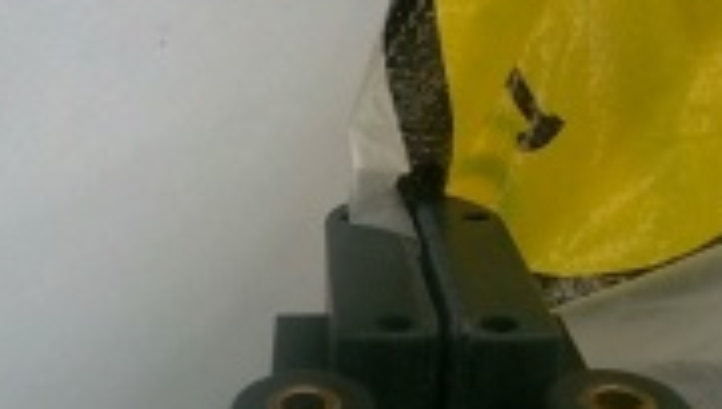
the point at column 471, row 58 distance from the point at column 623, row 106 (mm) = 22
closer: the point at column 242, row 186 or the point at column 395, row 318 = point at column 395, row 318
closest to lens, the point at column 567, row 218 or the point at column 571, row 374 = point at column 571, row 374
